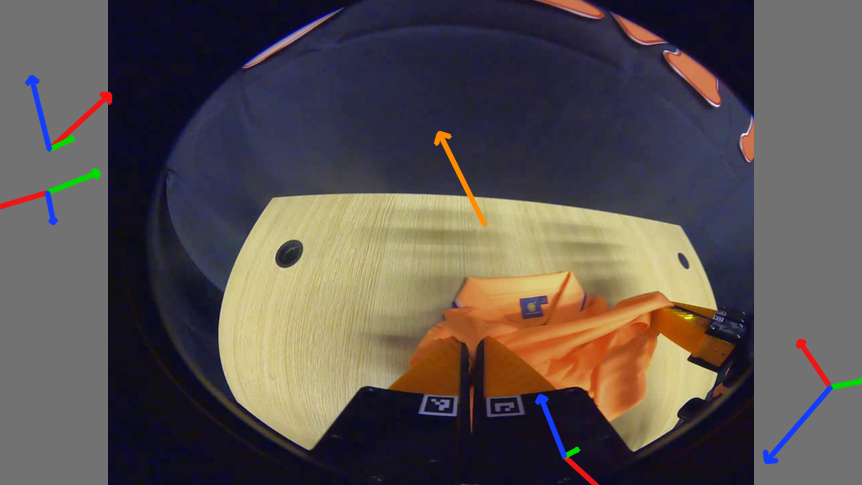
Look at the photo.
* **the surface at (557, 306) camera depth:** 22.3 cm.
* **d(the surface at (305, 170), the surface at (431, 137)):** 23.8 cm.
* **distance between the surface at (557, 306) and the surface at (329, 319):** 28.9 cm.
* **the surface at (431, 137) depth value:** 25.0 cm.
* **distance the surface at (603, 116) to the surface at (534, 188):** 17.5 cm.
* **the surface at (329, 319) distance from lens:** 23.7 cm.
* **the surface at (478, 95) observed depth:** 18.6 cm.
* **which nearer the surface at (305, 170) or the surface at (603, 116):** The surface at (603, 116).
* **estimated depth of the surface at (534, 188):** 30.5 cm.
